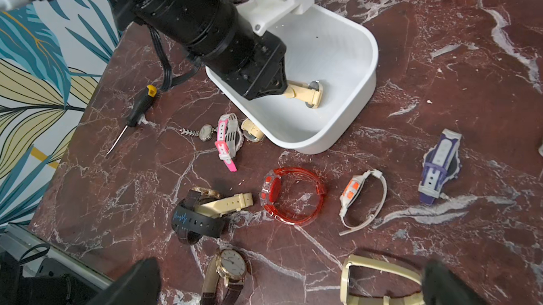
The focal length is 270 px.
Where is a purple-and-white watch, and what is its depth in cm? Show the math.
Pixel: (441, 159)
Edges: (435, 199), (448, 129)
Span in pixels = √((448 − 435)² + (199 − 129)²) = 71 px
Physical span ≈ 6.5 cm
Distance from the camera = focal length × physical span / span in pixels = 270 × 6.5 / 71 = 24.7 cm
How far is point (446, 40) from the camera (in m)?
0.337
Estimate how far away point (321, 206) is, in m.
0.319
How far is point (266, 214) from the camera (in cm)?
35.2
